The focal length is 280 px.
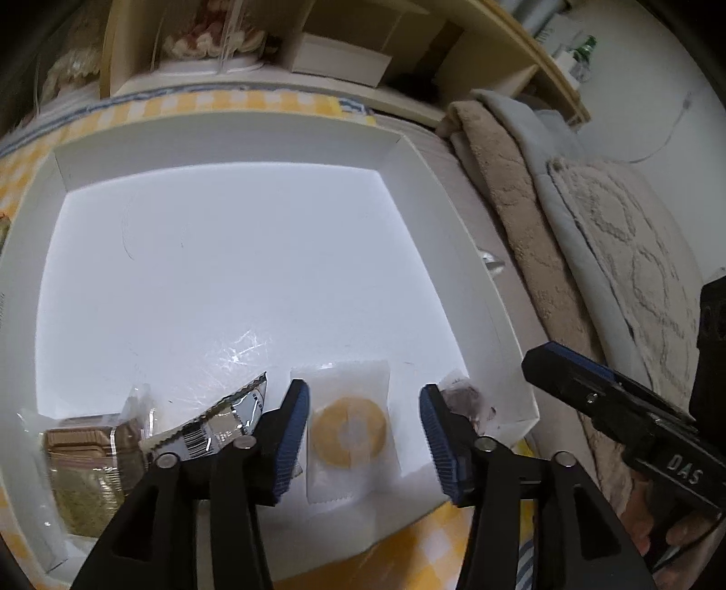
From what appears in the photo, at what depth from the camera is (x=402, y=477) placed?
134 mm

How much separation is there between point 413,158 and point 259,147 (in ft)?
0.36

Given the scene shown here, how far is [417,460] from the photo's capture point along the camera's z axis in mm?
142

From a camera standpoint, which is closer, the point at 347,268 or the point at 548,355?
the point at 548,355

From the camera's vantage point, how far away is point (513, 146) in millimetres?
303

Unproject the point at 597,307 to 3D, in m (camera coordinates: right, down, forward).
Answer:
(0.276, -0.010, 0.260)

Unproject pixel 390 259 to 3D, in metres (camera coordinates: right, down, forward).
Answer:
(0.019, -0.038, 0.193)

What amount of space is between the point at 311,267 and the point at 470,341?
10.9 cm

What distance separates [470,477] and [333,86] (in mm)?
425

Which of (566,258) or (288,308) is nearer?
(288,308)

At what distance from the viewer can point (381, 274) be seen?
185 millimetres

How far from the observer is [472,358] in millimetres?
180

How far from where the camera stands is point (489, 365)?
6.66 inches

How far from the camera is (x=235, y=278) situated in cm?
13.7

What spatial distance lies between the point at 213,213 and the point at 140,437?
12.3 centimetres

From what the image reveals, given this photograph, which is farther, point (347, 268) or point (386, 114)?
point (386, 114)

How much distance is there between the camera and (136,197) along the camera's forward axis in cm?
12.0

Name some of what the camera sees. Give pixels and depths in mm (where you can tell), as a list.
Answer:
- wide white box (436,191): 185 mm
- yellow ring cookie (350,431)
- barcode (196,439): 100 mm
- tan wafer pack (86,459)
